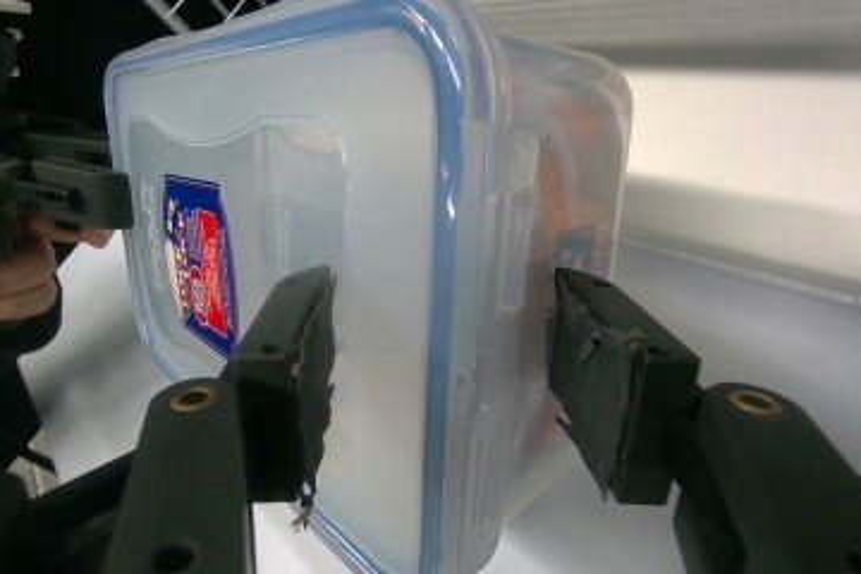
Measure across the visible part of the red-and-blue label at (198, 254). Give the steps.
Actual span ~ 5.7 cm
Opposite edges: (191, 180), (208, 342)
Span in pixels = sqrt((208 - 191)**2 + (342 - 180)**2) = 163 px
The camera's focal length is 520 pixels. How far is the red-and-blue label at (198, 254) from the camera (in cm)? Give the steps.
Depth = focal length * actual span / span in pixels = 520 * 5.7 / 163 = 18.2 cm
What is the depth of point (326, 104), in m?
0.09
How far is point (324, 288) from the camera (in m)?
0.10
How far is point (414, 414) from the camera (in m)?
0.09
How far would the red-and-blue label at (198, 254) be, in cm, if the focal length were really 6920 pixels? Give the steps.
Depth = focal length * actual span / span in pixels = 6920 * 5.7 / 163 = 242.0 cm
